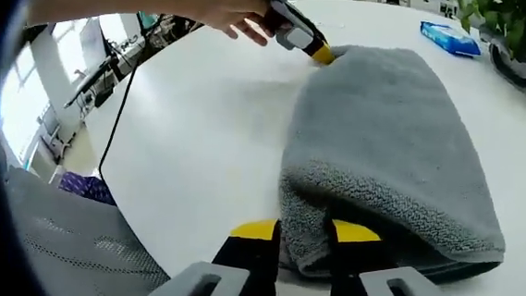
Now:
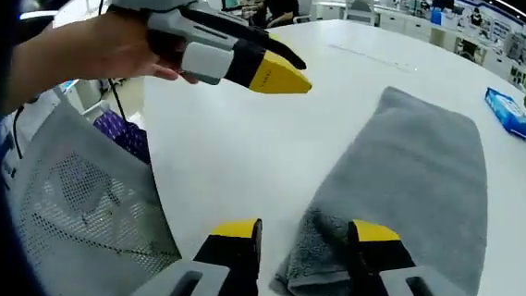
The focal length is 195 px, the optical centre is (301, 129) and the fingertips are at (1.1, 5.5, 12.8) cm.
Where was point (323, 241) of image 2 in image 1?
[311, 206]
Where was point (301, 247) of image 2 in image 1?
[292, 221]
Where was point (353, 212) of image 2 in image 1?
[330, 161]
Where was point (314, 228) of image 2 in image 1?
[296, 195]
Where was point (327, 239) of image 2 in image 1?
[314, 201]
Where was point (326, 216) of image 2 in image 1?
[303, 177]
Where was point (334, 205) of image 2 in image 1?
[308, 162]
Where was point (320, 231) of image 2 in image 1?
[303, 196]
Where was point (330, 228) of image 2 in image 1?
[311, 186]
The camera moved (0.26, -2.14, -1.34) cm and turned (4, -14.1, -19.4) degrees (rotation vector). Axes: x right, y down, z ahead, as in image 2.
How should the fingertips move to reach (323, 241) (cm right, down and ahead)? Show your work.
In image 1: (311, 206)
Lens distortion: too large to triangulate
Estimated depth ≈ 13.7 cm
Right of the camera ≈ 1.7 cm
Down from the camera ≈ 9.0 cm
From the fingertips = (right, down, depth) − fingertips = (1.7, 9.0, 13.7) − (1.1, 5.5, 12.8) = (0.6, 3.5, 0.9) cm
Between the fingers? no
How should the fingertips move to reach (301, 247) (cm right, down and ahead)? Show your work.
In image 1: (292, 221)
Lens distortion: too large to triangulate
Estimated depth ≈ 13.7 cm
Right of the camera ≈ 0.0 cm
Down from the camera ≈ 9.6 cm
From the fingertips = (right, down, depth) − fingertips = (0.0, 9.6, 13.7) − (1.1, 5.5, 12.8) = (-1.1, 4.1, 0.9) cm
Between the fingers? no
